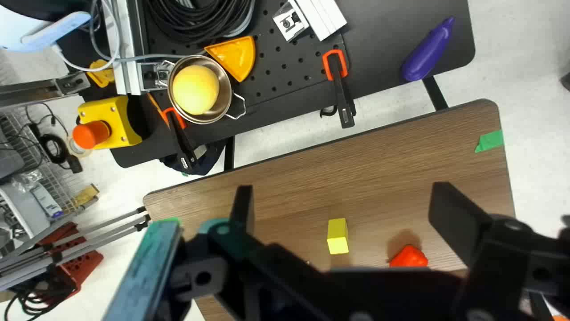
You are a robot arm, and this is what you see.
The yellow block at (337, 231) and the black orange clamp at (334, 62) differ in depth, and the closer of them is the black orange clamp.
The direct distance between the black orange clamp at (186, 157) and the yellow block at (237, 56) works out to 178 millimeters.
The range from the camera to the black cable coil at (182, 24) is 445 millimeters.
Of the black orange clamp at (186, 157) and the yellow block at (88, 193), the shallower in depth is the black orange clamp.
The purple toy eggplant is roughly 32 millimeters across.
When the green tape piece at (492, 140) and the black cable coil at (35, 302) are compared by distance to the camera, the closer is the green tape piece.
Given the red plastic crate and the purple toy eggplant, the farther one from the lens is the red plastic crate.
